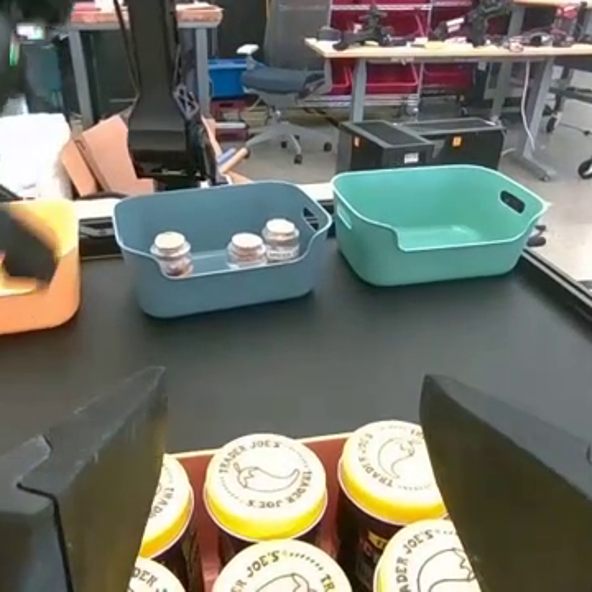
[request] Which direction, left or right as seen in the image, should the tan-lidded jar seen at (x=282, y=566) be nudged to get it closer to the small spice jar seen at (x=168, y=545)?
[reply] Left.
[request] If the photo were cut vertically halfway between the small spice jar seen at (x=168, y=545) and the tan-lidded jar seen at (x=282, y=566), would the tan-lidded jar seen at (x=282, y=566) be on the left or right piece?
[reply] Right.
